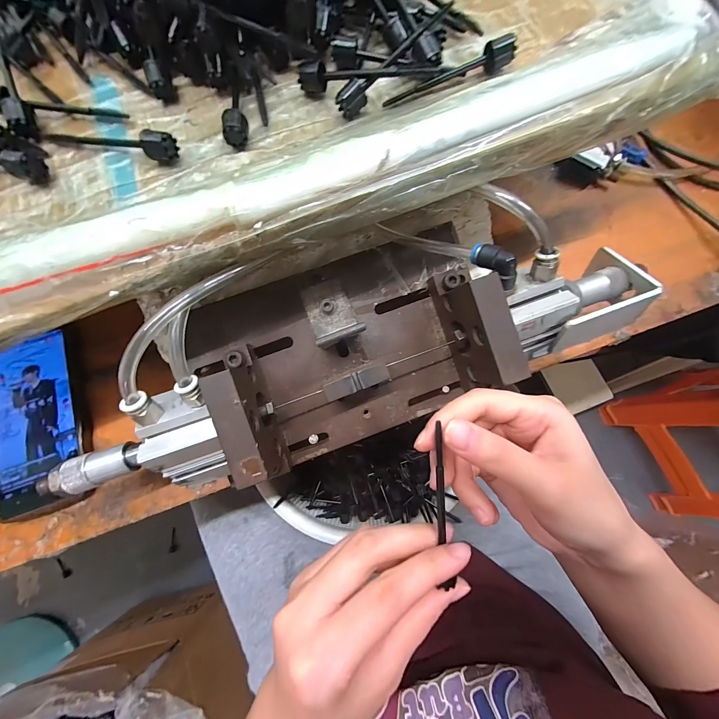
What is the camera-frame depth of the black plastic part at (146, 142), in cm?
18.5
